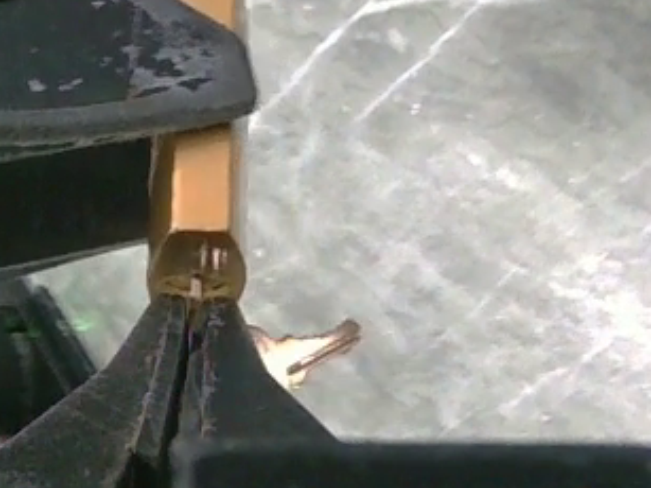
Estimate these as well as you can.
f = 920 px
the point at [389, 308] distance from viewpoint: 12.4 inches
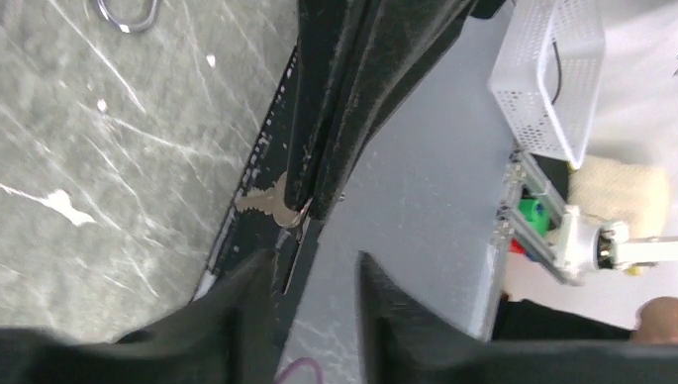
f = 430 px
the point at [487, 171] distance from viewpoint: 30.0 inches
